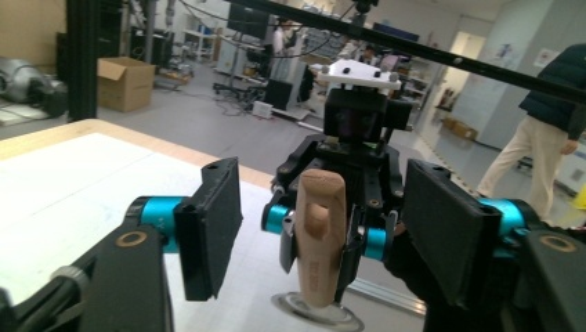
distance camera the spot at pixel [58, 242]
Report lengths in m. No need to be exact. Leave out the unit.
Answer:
0.3
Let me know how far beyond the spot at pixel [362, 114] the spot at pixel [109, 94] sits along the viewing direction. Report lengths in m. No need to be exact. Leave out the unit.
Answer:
2.1
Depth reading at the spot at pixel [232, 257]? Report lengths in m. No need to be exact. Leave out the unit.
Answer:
0.4
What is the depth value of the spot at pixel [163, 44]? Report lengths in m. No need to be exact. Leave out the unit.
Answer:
3.5
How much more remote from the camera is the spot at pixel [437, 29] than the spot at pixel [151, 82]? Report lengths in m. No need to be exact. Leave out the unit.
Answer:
2.0
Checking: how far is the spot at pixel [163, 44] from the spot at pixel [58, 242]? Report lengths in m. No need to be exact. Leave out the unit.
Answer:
3.7
